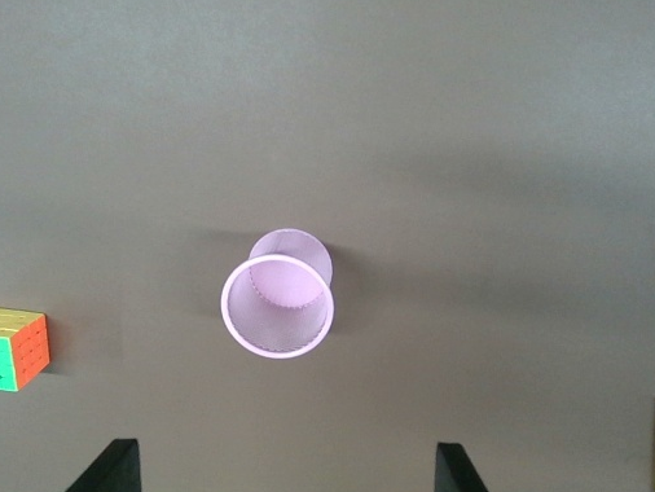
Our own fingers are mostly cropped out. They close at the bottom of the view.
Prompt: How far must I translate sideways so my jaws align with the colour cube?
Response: 11.5 inches to the left

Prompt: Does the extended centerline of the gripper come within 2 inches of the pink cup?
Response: Yes

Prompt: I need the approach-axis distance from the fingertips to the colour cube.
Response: 12.0 inches

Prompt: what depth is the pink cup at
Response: 19.4 inches

